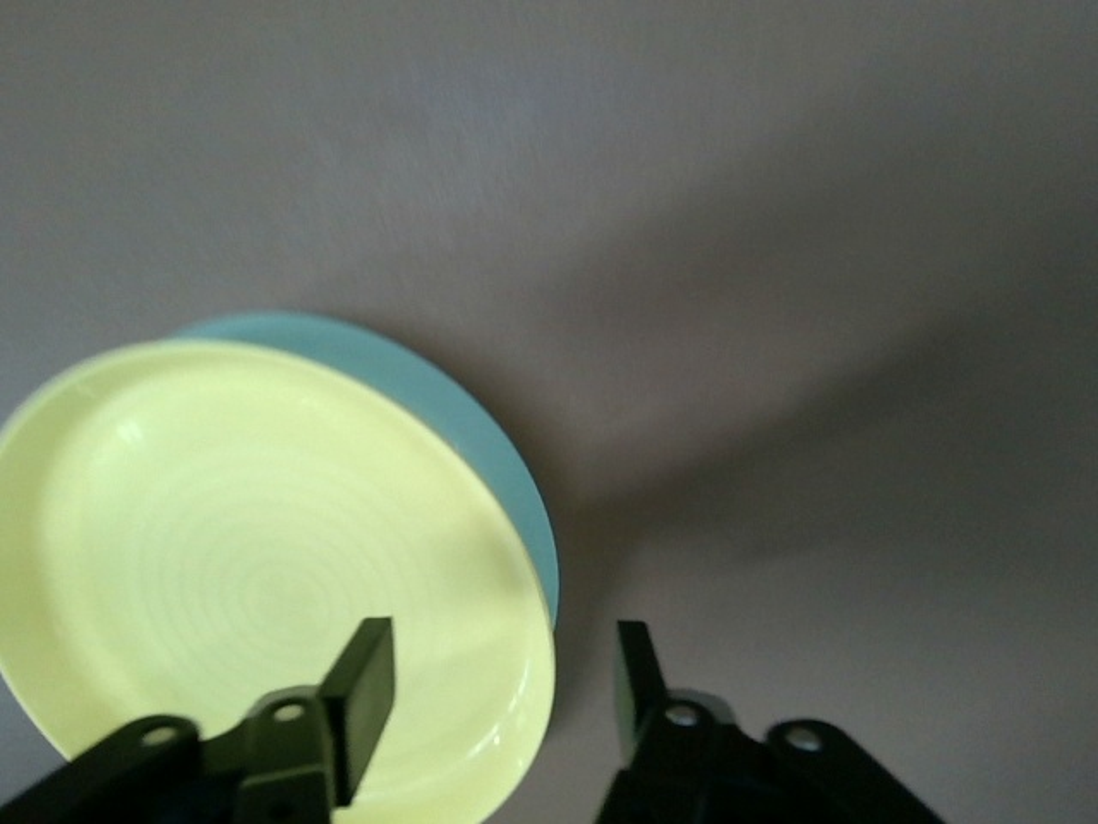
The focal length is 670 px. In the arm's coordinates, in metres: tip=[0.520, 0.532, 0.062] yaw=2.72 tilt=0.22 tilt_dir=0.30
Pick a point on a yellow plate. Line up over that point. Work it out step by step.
Yellow plate: pixel (259, 567)
Spot straight below the gripper: (549, 545)
Gap right in the image: about -0.102 m
Gap up in the image: about -0.012 m
Image right, in the arm's axes = (cos(yaw), sin(yaw)) = (cos(2.72), sin(2.72)) = (-0.912, 0.409)
Image up, in the arm's axes = (-sin(yaw), cos(yaw)) = (-0.409, -0.912)
Move = gap right * image right + gap up * image up = -0.102 * (-0.912, 0.409) + (-0.012) * (-0.409, -0.912) = (0.098, -0.031) m
Target = tip + move = (0.520, 0.532) + (0.098, -0.031) = (0.618, 0.501) m
Distance to move = sqrt(0.098^2 + (-0.031)^2) = 0.103 m
Lined up before moving (within 0.02 m)? 0.103 >= 0.02, so no
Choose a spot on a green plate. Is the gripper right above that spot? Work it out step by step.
Green plate: pixel (462, 402)
Spot straight below the gripper: (549, 545)
Gap right in the image: about -0.027 m
Gap up in the image: about 0.049 m
Image right, in the arm's axes = (cos(yaw), sin(yaw)) = (cos(2.72), sin(2.72)) = (-0.912, 0.409)
Image up, in the arm's axes = (-sin(yaw), cos(yaw)) = (-0.409, -0.912)
Move = gap right * image right + gap up * image up = -0.027 * (-0.912, 0.409) + 0.049 * (-0.409, -0.912) = (0.005, -0.056) m
Target = tip + move = (0.520, 0.532) + (0.005, -0.056) = (0.525, 0.476) m
Distance to move = sqrt(0.005^2 + (-0.056)^2) = 0.056 m
Lined up (within 0.02 m)? 0.056 >= 0.02, so no
